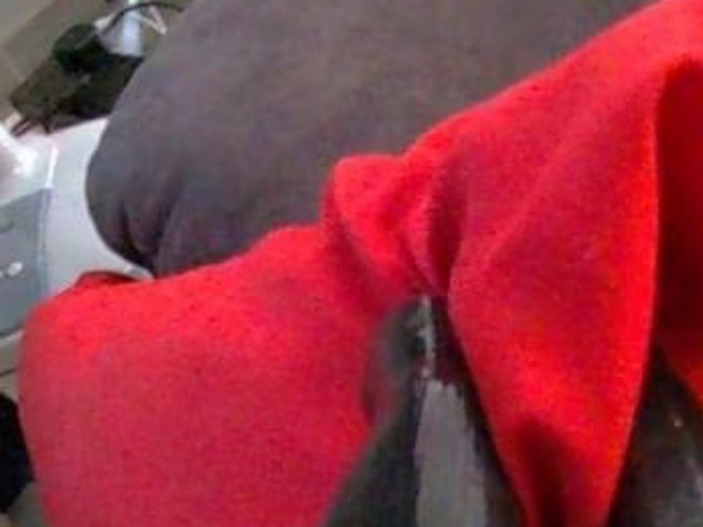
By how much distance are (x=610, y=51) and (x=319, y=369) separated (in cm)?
6.4

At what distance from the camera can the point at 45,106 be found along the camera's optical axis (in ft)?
2.681

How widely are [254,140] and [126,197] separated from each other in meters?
0.063

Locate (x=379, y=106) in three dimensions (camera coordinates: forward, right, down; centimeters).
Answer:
(27.1, 1.0, -5.1)

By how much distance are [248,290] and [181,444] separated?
0.026m

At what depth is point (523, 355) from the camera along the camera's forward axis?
64mm

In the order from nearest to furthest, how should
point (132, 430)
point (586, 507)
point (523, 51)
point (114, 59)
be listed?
point (586, 507), point (132, 430), point (523, 51), point (114, 59)

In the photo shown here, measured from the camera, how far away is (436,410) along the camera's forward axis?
2.48 inches

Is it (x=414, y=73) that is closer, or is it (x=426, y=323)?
(x=426, y=323)

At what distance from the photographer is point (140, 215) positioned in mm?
307

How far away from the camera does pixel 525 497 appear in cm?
6.2

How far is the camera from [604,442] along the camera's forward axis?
60 mm

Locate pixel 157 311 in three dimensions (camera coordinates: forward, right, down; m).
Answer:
(0.145, -0.033, 0.008)

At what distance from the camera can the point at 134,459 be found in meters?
0.129

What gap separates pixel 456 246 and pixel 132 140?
0.259 metres

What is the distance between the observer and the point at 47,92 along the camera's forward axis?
839 millimetres

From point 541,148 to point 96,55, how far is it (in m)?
0.836

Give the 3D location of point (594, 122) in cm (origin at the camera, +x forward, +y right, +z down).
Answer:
(6.6, 2.0, -1.1)

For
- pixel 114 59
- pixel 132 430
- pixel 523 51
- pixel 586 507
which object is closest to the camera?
pixel 586 507

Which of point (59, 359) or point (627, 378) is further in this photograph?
point (59, 359)

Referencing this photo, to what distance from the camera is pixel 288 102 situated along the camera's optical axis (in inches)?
11.18

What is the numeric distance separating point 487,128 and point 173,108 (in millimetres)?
250

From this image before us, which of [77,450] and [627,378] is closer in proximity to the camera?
[627,378]
